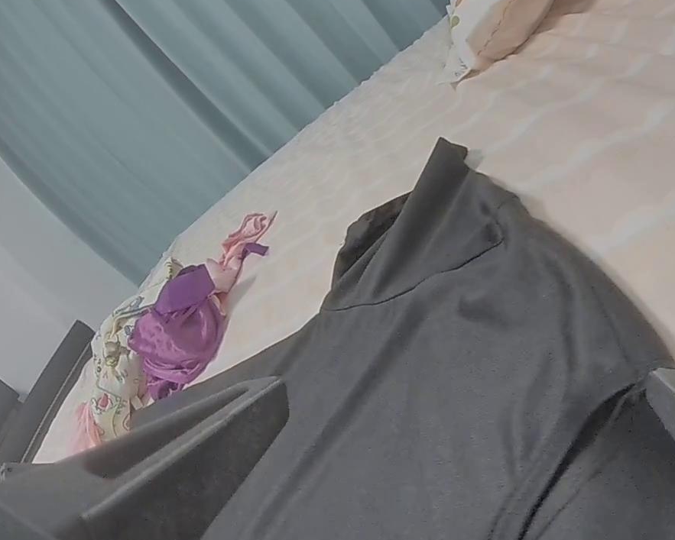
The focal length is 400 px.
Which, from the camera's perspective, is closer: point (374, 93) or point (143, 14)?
point (374, 93)

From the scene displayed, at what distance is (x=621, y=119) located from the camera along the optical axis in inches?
7.81

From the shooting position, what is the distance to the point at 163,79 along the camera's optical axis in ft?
5.295

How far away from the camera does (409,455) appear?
0.185 m

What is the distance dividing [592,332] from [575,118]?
0.608ft

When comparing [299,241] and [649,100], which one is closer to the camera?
[649,100]

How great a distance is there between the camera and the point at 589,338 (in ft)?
0.431

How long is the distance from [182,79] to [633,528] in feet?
6.528

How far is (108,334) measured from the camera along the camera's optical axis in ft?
2.017

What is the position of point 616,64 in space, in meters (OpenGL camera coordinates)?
(0.218, 0.161, -0.233)

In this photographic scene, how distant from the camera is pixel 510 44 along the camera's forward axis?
15.13 inches

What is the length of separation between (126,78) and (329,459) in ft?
6.468

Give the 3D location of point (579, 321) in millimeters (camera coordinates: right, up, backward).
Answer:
(95, -24, -141)

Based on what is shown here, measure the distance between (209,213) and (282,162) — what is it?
2.255ft

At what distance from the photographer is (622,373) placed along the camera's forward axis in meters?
0.112

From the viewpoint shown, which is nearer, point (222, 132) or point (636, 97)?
point (636, 97)

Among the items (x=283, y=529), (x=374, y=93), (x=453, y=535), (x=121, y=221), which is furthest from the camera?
(x=121, y=221)

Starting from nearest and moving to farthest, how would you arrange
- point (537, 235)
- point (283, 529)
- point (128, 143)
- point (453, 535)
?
point (453, 535)
point (537, 235)
point (283, 529)
point (128, 143)

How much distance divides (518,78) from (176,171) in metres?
1.912

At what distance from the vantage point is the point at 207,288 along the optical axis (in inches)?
21.35

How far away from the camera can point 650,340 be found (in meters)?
0.115

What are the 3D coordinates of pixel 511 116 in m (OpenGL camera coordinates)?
(0.146, 0.131, -0.300)

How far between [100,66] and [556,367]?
7.033 ft
